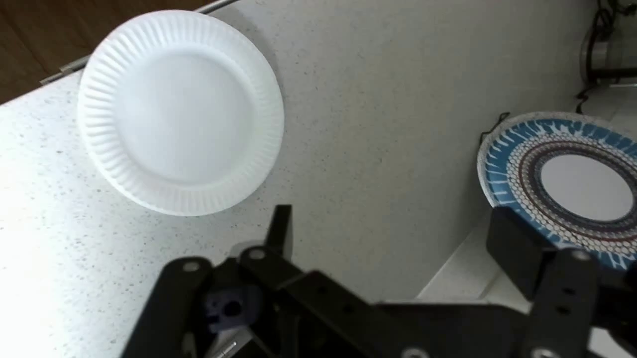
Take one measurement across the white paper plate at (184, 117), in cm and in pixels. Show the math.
Actual span ≈ 22.8 cm
Opposite edges: (76, 113), (284, 113)
Apparent span = 284 - 76 = 208 px
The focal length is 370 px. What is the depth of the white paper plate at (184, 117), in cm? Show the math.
Distance from the camera = focal length × actual span / apparent span = 370 × 22.8 / 208 = 40.6 cm
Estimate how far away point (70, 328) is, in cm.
38.2
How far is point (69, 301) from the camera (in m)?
0.377
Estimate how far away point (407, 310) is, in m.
0.095
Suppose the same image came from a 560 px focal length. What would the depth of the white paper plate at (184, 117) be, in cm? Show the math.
Distance from the camera = focal length × actual span / apparent span = 560 × 22.8 / 208 = 61.4 cm
